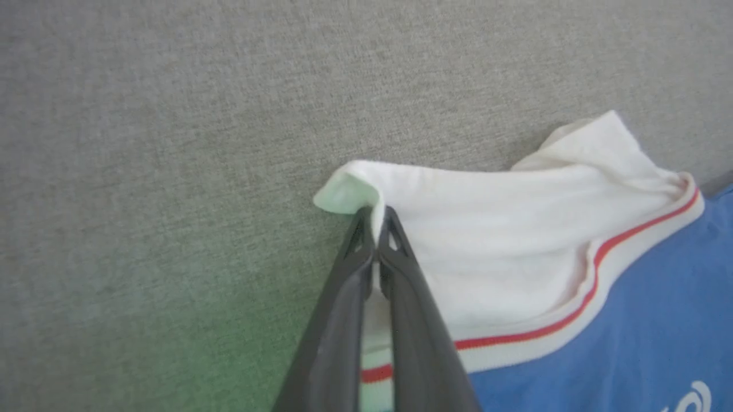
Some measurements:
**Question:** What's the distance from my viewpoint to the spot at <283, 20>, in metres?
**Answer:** 0.101

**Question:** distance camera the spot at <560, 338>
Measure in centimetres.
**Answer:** 10.7

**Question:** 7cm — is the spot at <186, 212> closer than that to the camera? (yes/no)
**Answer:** No.

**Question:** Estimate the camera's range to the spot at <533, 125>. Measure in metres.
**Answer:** 0.112

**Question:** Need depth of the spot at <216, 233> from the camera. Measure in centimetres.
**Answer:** 8.8

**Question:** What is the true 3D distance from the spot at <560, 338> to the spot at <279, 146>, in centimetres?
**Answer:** 12.9

